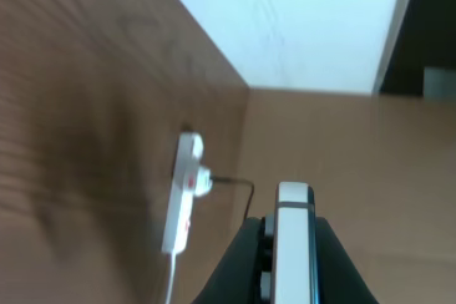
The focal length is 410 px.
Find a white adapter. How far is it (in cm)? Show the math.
Location: (192, 182)
Opposite edges: (180, 252), (199, 136)
Size in the image = √((199 - 180)² + (252 - 136)²) = 118 px
Real size ≈ 20.6 cm
Distance from the camera = focal length · real size / size in the image = 410 · 20.6 / 118 = 71.6 cm
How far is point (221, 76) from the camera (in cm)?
94.5
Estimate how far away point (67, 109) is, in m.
0.43
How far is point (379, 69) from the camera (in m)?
0.93
